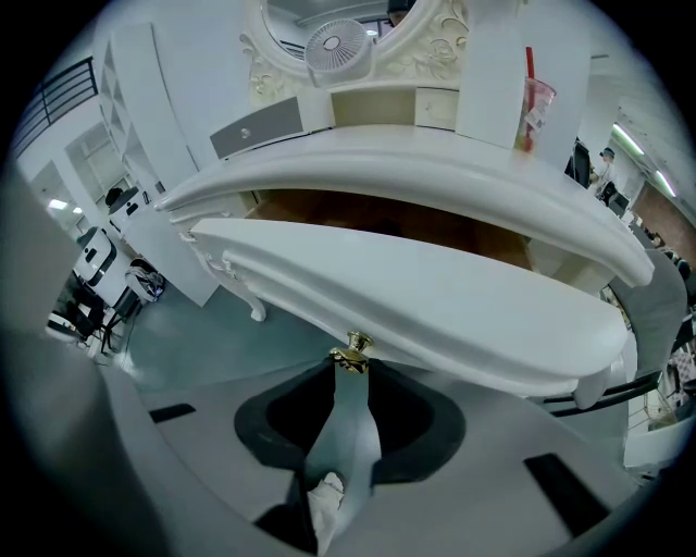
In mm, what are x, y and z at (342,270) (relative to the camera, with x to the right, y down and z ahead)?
(-5, -5, 89)

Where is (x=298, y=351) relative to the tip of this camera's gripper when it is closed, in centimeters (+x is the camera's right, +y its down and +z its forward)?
(-24.2, 29.4, 62.4)

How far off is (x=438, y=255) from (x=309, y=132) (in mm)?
298

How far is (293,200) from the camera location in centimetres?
24.4

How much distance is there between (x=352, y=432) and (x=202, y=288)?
1.259 m

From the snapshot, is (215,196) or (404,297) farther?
(215,196)

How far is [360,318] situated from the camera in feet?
0.319

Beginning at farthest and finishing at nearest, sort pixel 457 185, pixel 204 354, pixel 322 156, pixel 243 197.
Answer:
pixel 204 354 → pixel 243 197 → pixel 322 156 → pixel 457 185

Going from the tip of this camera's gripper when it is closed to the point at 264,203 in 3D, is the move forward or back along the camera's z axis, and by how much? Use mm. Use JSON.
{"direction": "forward", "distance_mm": 94}

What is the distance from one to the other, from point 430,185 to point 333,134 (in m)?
0.206

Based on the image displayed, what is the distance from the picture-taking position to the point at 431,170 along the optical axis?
74mm

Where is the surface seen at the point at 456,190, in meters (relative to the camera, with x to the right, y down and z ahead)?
(0.057, -0.048, 0.073)

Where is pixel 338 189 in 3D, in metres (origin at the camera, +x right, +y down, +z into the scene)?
(-0.009, -0.067, 0.113)

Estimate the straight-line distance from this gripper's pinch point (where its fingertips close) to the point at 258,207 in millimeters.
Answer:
210

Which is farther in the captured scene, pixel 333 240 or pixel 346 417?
pixel 346 417

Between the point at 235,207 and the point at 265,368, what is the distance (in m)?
0.775

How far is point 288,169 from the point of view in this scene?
0.113 metres

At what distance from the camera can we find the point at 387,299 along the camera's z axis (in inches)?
3.17

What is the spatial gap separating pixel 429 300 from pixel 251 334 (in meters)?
0.977

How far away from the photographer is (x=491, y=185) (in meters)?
0.062

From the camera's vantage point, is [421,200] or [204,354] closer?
[421,200]

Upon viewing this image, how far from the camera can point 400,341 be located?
0.091 meters

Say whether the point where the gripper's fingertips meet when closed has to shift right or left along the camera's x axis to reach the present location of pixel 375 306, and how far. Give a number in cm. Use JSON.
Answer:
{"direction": "right", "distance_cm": 2.0}

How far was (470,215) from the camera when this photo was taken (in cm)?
8.2

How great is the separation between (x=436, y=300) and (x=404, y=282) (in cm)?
1.9

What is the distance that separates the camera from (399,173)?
82 millimetres

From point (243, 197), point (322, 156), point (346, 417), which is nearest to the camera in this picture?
point (322, 156)
